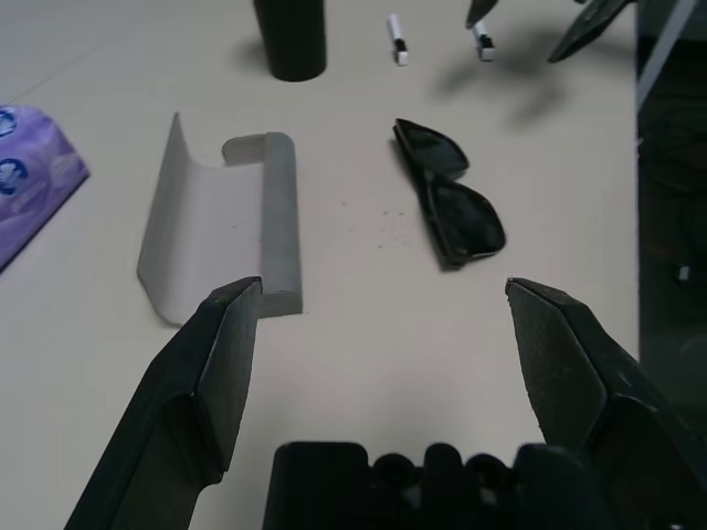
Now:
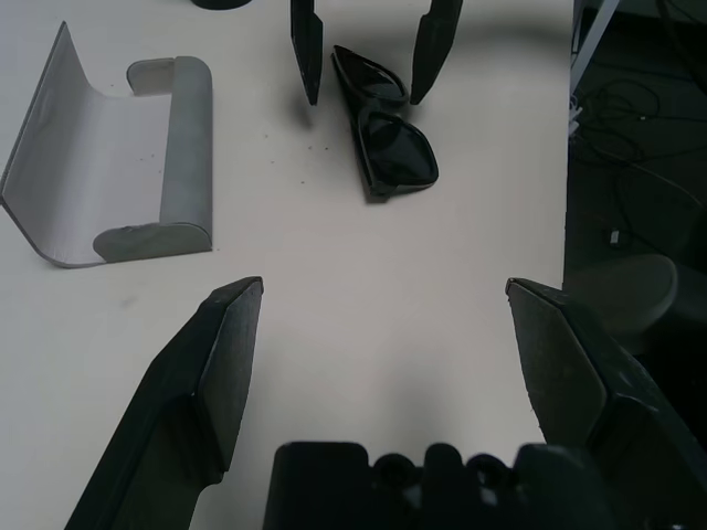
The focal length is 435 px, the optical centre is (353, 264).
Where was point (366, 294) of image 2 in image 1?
[443, 357]
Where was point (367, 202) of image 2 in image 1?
[442, 270]
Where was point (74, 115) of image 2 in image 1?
[181, 189]
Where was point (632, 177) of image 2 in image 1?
[699, 209]
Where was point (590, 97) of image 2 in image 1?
[650, 129]
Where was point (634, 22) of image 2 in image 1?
[697, 49]
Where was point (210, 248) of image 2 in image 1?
[300, 311]
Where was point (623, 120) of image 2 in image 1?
[687, 151]
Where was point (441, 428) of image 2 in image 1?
hidden
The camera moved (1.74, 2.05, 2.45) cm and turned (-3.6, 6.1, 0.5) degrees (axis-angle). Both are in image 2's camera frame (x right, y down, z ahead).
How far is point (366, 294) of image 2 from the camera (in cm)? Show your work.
In image 1: (443, 357)
Lens distortion: small
With the camera's turn undone = (443, 357) rotated by (3.6, -6.1, -0.5) degrees = (395, 327)
Parallax in y = 327 - 294 = 33 px
Pixels from centre = 327 - 264 = 63 px
Depth = (focal length * move down - pixels from centre * move ahead) / parallax = (435 * 2.05 - 63 * 2.45) / 33 = (891.75 - 154.35) / 33 = 737.4 / 33 = 22.3 cm
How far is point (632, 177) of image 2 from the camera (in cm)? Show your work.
In image 1: (699, 209)
Lens distortion: small
With the camera's turn undone = (699, 209) rotated by (3.6, -6.1, -0.5) degrees = (631, 183)
Parallax in y = 183 - 177 = 6 px, too small to triangulate
Depth by eye ≈ 139.6 cm
